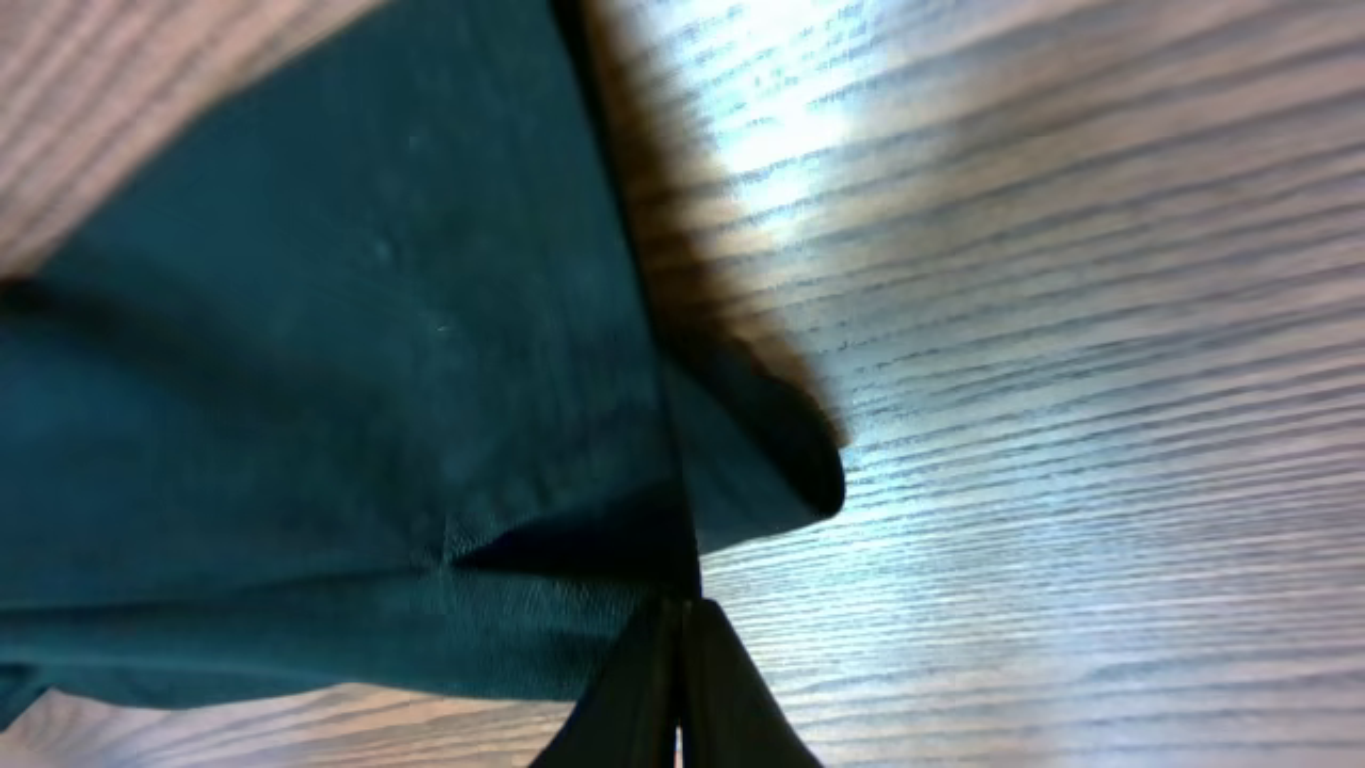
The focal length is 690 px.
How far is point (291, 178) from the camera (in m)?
0.181
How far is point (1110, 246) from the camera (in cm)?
13.8
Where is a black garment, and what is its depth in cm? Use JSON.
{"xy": [367, 459], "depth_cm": 21.8}
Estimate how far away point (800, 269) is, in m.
0.159
